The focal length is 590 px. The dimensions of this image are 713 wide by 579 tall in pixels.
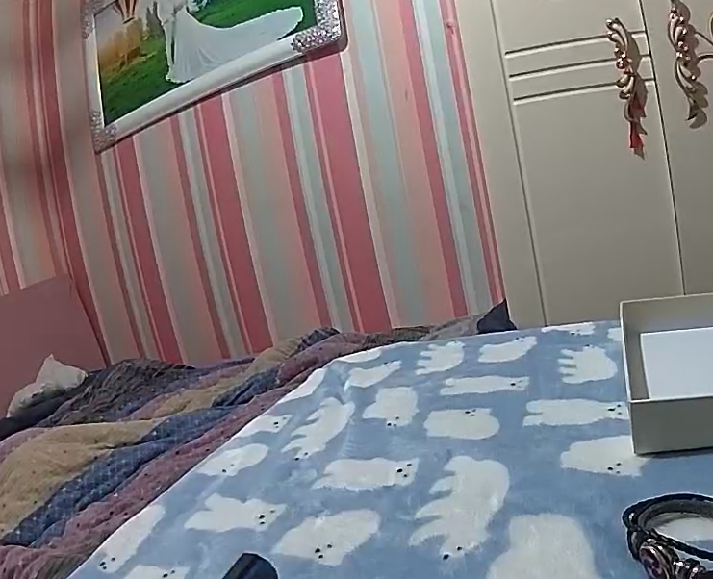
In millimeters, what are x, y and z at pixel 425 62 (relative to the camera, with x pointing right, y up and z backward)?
(191, 764, -1887)

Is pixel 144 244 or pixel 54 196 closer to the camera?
pixel 144 244

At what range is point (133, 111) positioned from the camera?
2.463 meters

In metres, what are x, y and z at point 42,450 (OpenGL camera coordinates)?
(-0.701, -0.300, -1.129)

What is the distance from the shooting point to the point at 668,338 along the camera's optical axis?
19.05 inches

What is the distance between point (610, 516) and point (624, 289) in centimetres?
104.4

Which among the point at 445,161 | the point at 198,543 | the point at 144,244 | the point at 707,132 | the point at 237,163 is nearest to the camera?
the point at 198,543

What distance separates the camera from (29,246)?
272.2 cm

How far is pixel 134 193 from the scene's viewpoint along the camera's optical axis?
2.560 m

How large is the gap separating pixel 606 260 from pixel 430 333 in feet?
1.945

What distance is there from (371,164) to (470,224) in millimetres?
408

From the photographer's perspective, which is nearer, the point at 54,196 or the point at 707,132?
the point at 707,132

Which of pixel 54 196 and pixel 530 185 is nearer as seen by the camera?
pixel 530 185

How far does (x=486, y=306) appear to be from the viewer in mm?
1954

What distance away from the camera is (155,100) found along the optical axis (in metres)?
2.395

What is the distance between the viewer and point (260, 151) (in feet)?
7.322

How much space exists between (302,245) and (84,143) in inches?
53.51

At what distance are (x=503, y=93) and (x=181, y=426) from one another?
103.0 cm

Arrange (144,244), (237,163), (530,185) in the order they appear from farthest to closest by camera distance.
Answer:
(144,244) > (237,163) > (530,185)

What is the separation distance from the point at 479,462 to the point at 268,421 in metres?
0.242

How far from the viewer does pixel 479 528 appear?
11.06 inches

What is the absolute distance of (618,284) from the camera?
1197 mm

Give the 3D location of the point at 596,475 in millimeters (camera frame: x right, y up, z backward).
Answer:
(132, -104, -301)
